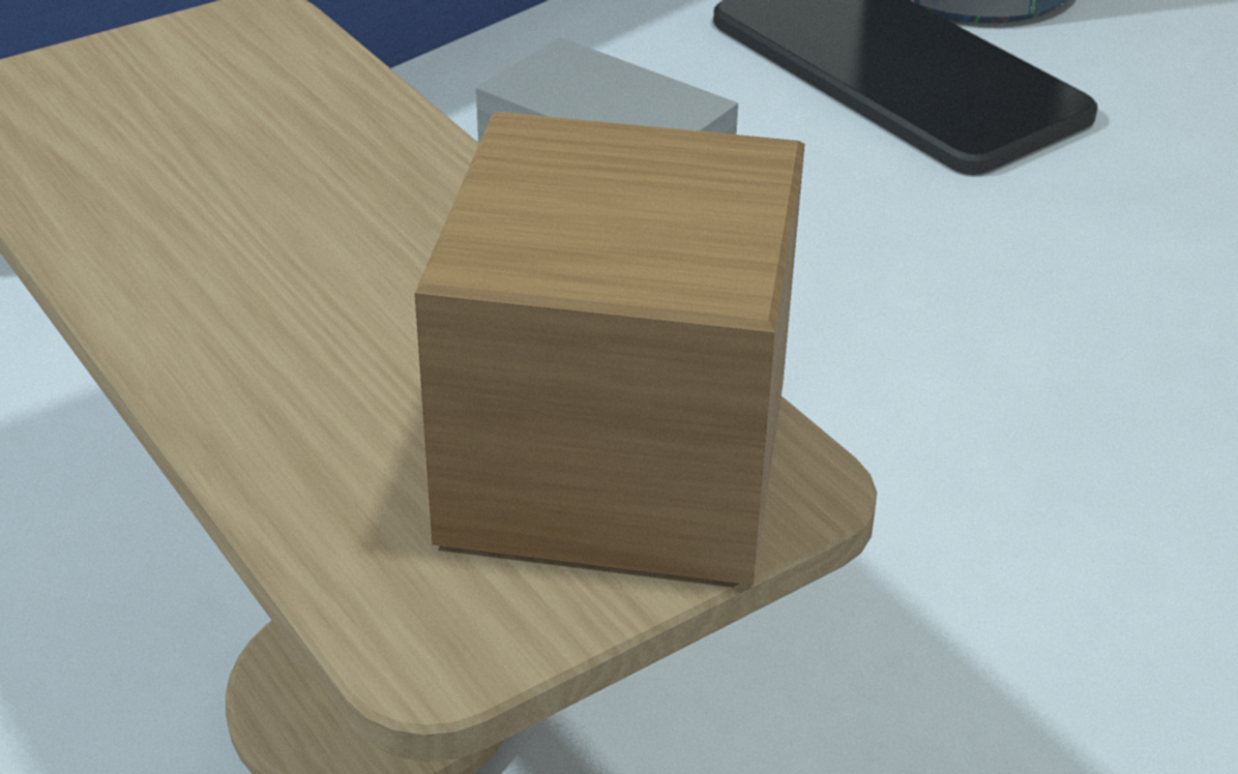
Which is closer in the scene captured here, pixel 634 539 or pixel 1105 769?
pixel 634 539

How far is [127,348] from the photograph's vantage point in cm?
32.8

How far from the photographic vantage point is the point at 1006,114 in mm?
636

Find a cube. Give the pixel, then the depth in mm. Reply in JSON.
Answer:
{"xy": [609, 344], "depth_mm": 256}

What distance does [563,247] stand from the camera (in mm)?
264

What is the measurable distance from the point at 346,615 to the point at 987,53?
0.462 meters

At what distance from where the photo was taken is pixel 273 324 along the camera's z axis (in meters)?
0.334

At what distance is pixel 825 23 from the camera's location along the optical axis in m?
0.688

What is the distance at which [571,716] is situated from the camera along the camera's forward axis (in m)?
0.427

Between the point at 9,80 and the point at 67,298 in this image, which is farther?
the point at 9,80

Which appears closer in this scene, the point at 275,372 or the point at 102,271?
the point at 275,372

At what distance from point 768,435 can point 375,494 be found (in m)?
0.069

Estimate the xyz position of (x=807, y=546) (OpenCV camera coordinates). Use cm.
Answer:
(3.0, 2.6, 29.0)

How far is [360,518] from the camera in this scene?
0.962 ft

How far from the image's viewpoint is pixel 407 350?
32.9cm

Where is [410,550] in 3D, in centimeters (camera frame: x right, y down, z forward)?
(-3.3, 2.6, 28.7)

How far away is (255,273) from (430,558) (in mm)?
88

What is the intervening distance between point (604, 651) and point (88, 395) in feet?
0.959
